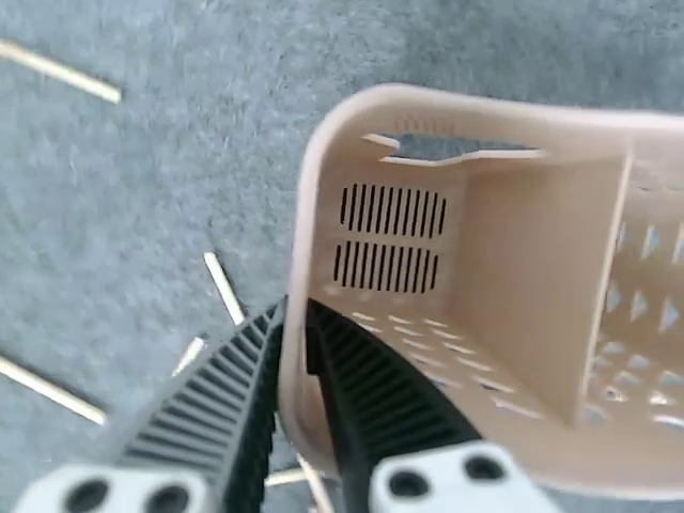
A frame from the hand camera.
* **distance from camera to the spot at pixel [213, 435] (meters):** 0.08
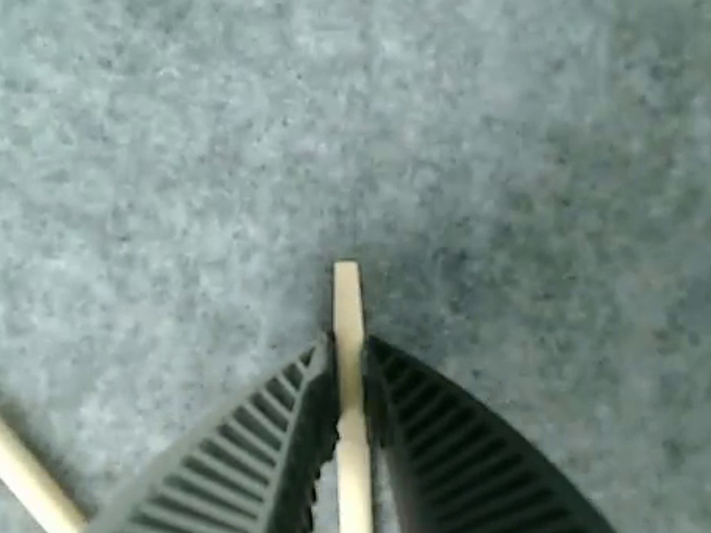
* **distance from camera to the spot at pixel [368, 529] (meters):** 0.13
